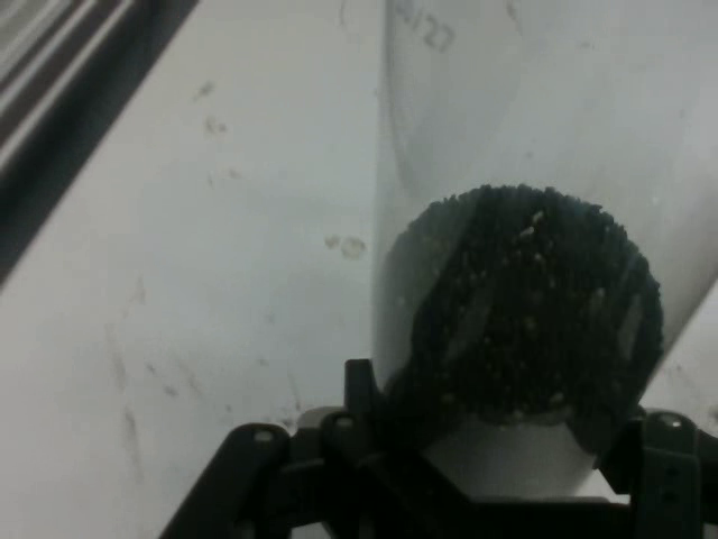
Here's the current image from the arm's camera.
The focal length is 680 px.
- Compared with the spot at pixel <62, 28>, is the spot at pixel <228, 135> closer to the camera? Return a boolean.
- true
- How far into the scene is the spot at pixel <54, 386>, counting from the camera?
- 28.7 centimeters
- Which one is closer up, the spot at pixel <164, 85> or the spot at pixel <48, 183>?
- the spot at pixel <164, 85>
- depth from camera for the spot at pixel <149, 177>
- 36.9 centimeters
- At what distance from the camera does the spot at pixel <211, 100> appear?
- 41.2 centimeters
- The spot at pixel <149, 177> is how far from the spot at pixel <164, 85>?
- 8.4 centimeters
